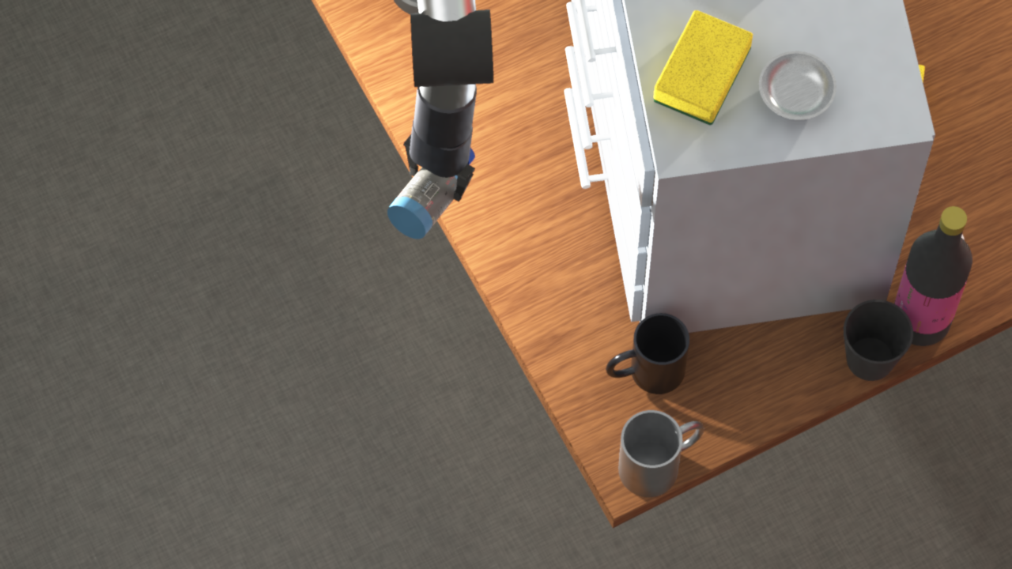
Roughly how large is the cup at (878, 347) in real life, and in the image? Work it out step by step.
Physical size ≈ 9.9 cm
Endpoints: (878, 299), (878, 379)
Size in pixels = 379 - 299 = 80 px
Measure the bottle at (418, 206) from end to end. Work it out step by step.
Physical size ≈ 7.9 cm
Endpoints: (399, 231), (442, 177)
Size in pixels = sqrt((442 - 399)^2 + (231 - 177)^2) = 69 px
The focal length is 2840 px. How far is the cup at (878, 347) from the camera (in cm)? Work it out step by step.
Distance from the camera = focal length * physical size / size in pixels = 2840 * 9.9 / 80 = 351.4 cm
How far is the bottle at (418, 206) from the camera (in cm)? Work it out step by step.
Distance from the camera = focal length * physical size / size in pixels = 2840 * 7.9 / 69 = 325.2 cm
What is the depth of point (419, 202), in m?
3.23
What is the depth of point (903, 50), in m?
3.23
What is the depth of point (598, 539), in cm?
440.9
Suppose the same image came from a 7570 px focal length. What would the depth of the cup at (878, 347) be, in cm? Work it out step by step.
Distance from the camera = focal length * physical size / size in pixels = 7570 * 9.9 / 80 = 936.8 cm
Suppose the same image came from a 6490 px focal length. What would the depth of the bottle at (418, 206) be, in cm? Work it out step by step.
Distance from the camera = focal length * physical size / size in pixels = 6490 * 7.9 / 69 = 743.1 cm
